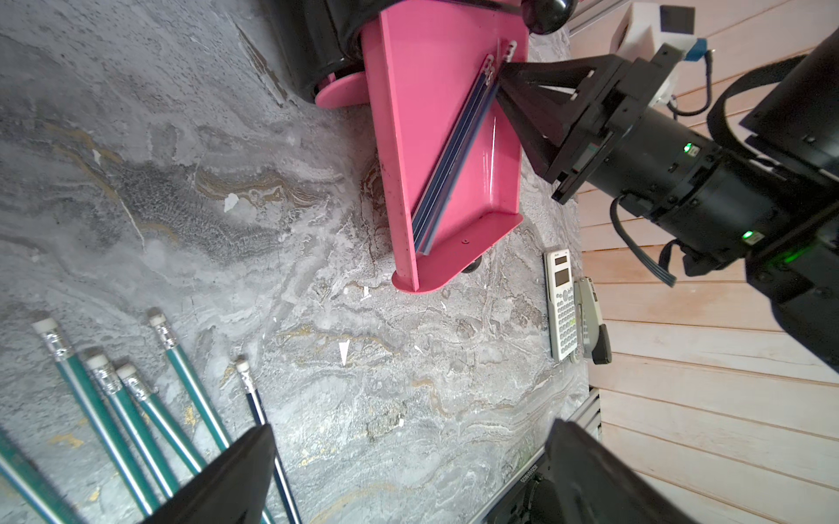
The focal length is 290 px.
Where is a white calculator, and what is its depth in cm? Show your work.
Location: (557, 259)
Edge pixels: (558, 250), (565, 356)
Size in the image = sqrt((565 - 558)^2 + (356 - 250)^2) = 106 px
Physical size: about 17.0 cm
Depth = focal length * physical size / size in the image = 290 * 17.0 / 106 = 46.5 cm
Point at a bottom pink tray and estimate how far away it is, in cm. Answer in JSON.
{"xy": [426, 44], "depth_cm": 20.6}
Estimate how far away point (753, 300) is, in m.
0.469
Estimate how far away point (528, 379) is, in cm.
43.6
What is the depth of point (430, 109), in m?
0.224
